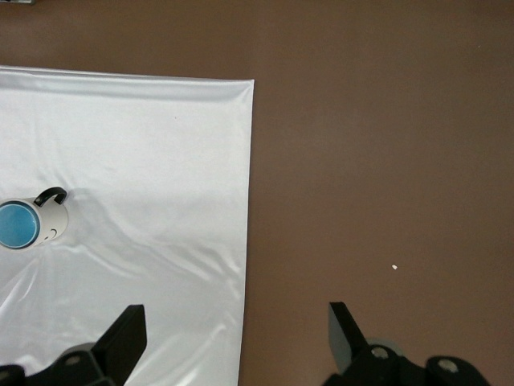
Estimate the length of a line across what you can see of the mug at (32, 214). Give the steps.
Physical size ≈ 8.1 cm
Endpoints: (28, 198), (40, 243)
Size in the image = √((40 − 28)² + (243 − 198)²) = 47 px
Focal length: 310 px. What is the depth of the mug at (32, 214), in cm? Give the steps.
Depth = focal length × physical size ÷ size in the image = 310 × 8.1 ÷ 47 = 53.4 cm
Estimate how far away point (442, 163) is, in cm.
60.6
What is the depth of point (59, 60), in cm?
59.8
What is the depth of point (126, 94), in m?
0.600
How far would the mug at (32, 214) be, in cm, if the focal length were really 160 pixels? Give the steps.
Depth = focal length × physical size ÷ size in the image = 160 × 8.1 ÷ 47 = 27.6 cm
